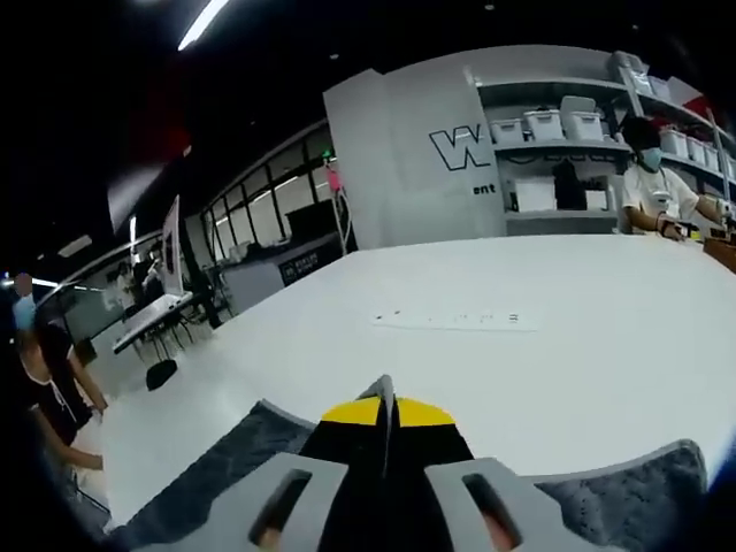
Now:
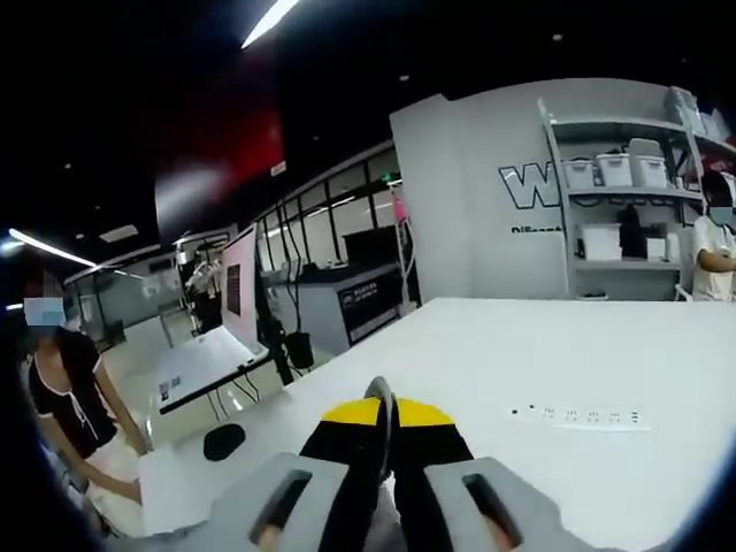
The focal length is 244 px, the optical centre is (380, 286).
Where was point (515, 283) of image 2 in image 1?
[427, 229]
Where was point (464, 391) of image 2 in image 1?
[344, 308]
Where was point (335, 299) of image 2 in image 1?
[277, 273]
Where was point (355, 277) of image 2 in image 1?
[295, 250]
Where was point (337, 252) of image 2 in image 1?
[282, 231]
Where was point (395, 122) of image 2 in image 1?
[328, 99]
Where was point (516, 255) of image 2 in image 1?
[426, 204]
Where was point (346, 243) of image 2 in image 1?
[289, 220]
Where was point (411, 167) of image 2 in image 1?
[344, 140]
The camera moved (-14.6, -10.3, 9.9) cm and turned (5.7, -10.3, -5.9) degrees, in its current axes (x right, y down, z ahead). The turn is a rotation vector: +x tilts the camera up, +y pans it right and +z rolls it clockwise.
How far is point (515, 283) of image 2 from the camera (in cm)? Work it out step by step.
Same point in image 1: (427, 229)
Lens distortion: too large to triangulate
Estimated depth ≈ 88.4 cm
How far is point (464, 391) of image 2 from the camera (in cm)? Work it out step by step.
Same point in image 1: (344, 308)
Lens distortion: too large to triangulate
Estimated depth ≈ 40.4 cm
